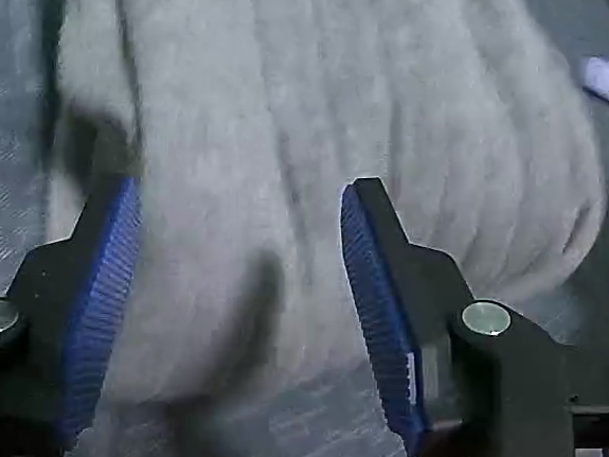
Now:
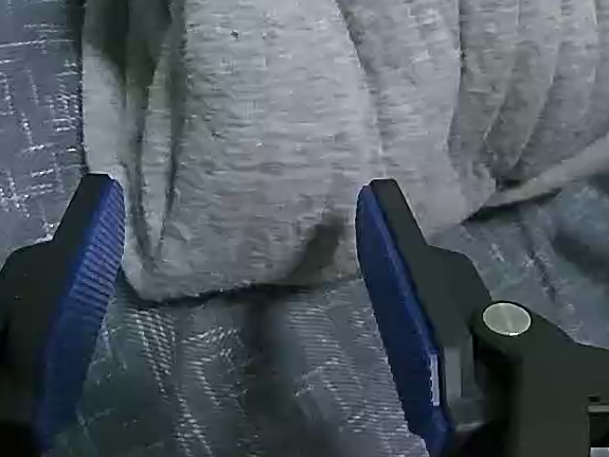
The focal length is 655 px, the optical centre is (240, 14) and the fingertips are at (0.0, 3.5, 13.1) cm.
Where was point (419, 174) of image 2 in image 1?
[336, 320]
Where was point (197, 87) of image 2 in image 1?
[148, 240]
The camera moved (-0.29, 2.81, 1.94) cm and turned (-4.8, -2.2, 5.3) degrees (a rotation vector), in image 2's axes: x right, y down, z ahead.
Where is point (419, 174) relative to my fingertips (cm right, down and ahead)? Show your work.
Same point in image 1: (336, 320)
Lens distortion: too large to triangulate
Depth by eye ≈ 16.1 cm
Right of the camera ≈ 4.6 cm
Down from the camera ≈ 4.1 cm
Offset = (right, down, depth) - fingertips = (4.6, 4.1, 16.1) - (0.0, 3.5, 13.1) = (4.6, 0.6, 3.0) cm
Between the fingers? no
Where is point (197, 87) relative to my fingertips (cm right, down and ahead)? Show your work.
Same point in image 1: (148, 240)
Lens distortion: too large to triangulate
Depth by eye ≈ 13.6 cm
Right of the camera = (x - centre x) * depth / focal length = (197 - 240) * 13.6 / 655 = -0.9 cm
Down from the camera = (y - centre y) * depth / focal length = (87 - 14) * 13.6 / 655 = 1.5 cm
Offset = (right, down, depth) - fingertips = (-0.9, 1.5, 13.6) - (0.0, 3.5, 13.1) = (-0.9, -2.0, 0.5) cm
Between the fingers? maybe
